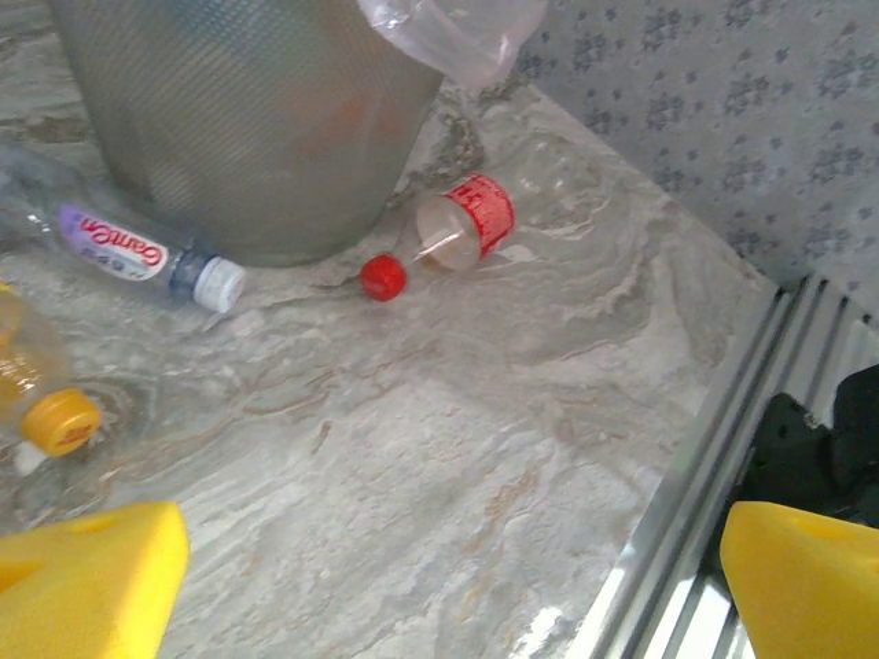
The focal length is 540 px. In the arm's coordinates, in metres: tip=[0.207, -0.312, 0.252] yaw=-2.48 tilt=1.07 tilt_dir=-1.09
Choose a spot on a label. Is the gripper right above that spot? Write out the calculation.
Label: pixel (127, 254)
Spot straight below the gripper: (310, 638)
Offset right in the picture ~ -0.134 m
Offset up in the picture ~ 0.181 m
Picture right, in the arm's axes = (cos(yaw), sin(yaw)) = (cos(-2.48), sin(-2.48)) = (-0.789, -0.614)
Picture up, in the arm's axes = (-sin(yaw), cos(yaw)) = (0.614, -0.789)
Move = offset right * picture right + offset up * picture up = -0.134 * (-0.789, -0.614) + 0.181 * (0.614, -0.789) = (0.217, -0.061) m
Goal = tip + move = (0.207, -0.312) + (0.217, -0.061) = (0.424, -0.373) m
Distance to move = sqrt(0.217**2 + (-0.061)**2) = 0.225 m
Lined up (within 0.02 m)? 0.225 >= 0.02, so no
